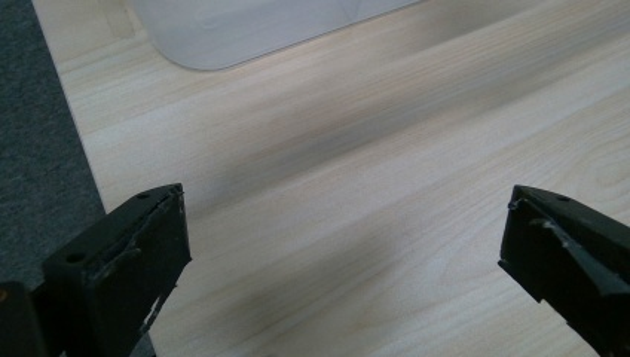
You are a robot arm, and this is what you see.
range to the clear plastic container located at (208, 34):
0.155 metres
